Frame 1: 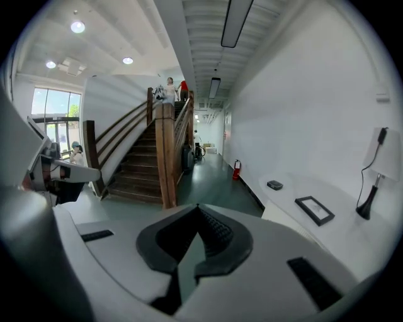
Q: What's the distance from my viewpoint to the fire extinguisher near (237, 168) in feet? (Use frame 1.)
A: 6.9
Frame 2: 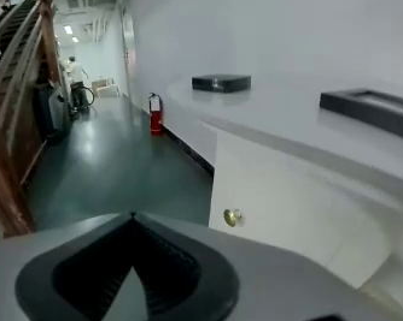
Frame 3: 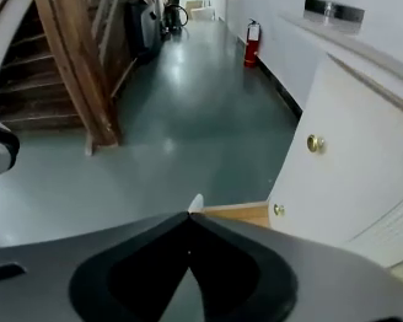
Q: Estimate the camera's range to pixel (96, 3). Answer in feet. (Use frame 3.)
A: 3.2
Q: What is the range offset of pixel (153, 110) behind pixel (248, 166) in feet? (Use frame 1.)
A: 4.3
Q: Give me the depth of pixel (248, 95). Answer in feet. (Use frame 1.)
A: 5.4
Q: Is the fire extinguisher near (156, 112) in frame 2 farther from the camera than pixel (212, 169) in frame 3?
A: Yes.
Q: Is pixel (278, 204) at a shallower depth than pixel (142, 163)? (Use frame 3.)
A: Yes.
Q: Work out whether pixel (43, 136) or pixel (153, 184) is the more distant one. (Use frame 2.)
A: pixel (43, 136)
